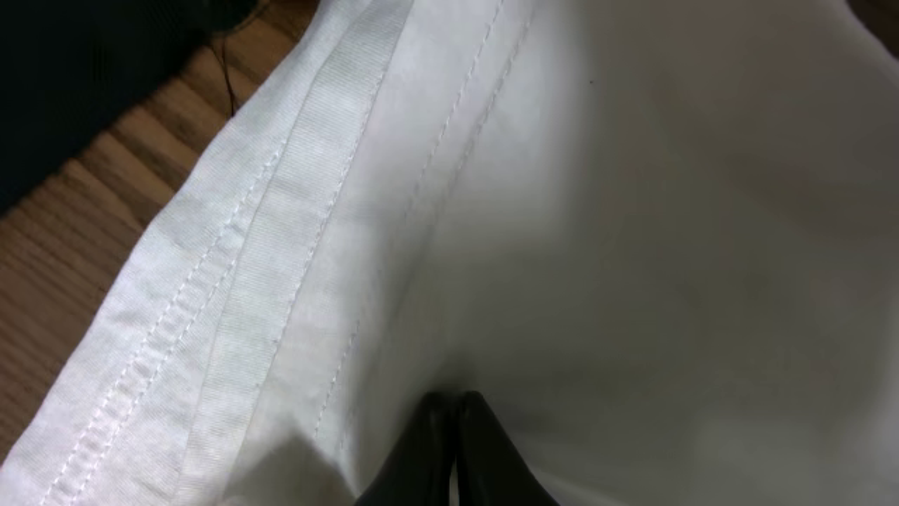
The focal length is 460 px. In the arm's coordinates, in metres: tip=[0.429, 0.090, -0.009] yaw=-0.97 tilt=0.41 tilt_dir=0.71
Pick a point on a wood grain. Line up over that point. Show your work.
Wood grain: pixel (73, 226)
Spot straight below the gripper: (448, 412)
Offset right in the picture ~ -0.083 m
Offset up in the picture ~ 0.039 m
Picture right, in the arm's axes = (cos(yaw), sin(yaw)) = (cos(-0.97), sin(-0.97)) = (0.565, -0.825)
Picture up, in the arm's axes = (-sin(yaw), cos(yaw)) = (0.825, 0.565)
Move = offset right * picture right + offset up * picture up = -0.083 * (0.565, -0.825) + 0.039 * (0.825, 0.565) = (-0.015, 0.091) m
Goal = tip + move = (0.429, 0.090) + (-0.015, 0.091) = (0.414, 0.181) m
Distance to move = sqrt((-0.015)**2 + 0.091**2) = 0.092 m
Lined up to begin with (within 0.02 m)? 0.092 >= 0.02, so no
